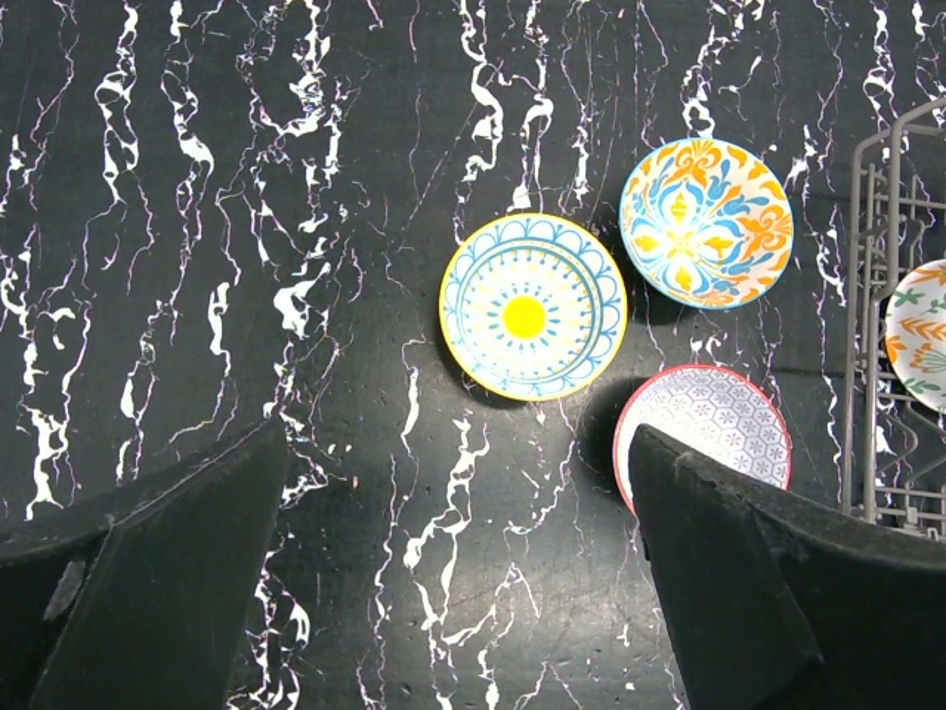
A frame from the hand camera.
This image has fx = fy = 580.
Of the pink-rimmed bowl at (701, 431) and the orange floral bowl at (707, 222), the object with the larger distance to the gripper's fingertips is the orange floral bowl.
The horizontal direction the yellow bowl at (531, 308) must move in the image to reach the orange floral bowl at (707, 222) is right.
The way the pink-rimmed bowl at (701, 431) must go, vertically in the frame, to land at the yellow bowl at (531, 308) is up.
